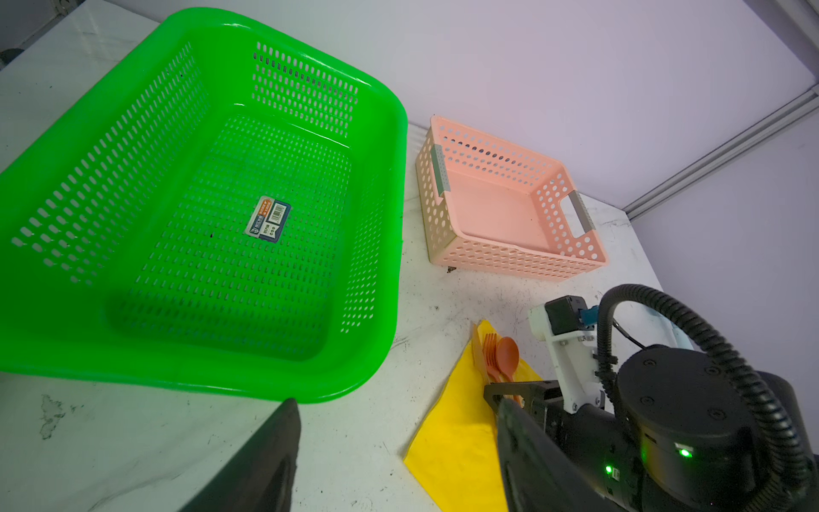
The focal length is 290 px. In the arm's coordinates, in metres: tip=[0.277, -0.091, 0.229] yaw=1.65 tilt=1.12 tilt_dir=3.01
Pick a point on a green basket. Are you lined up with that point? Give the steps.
Green basket: pixel (226, 118)
Spot straight below the gripper: (303, 450)
Error right in the image: about -0.164 m
Error up in the image: about 0.341 m
Image right, in the arm's axes = (cos(yaw), sin(yaw)) = (cos(1.65), sin(1.65)) = (-0.079, 0.997)
Image up, in the arm's axes = (-sin(yaw), cos(yaw)) = (-0.997, -0.079)
Move = error right * image right + error up * image up = -0.164 * (-0.079, 0.997) + 0.341 * (-0.997, -0.079) = (-0.327, -0.190) m
Target = tip + move = (0.277, -0.091) + (-0.327, -0.190) = (-0.050, -0.281) m
Length of the move = sqrt((-0.327)^2 + (-0.190)^2) = 0.378 m
Lined up (within 0.02 m)? 0.378 >= 0.02, so no
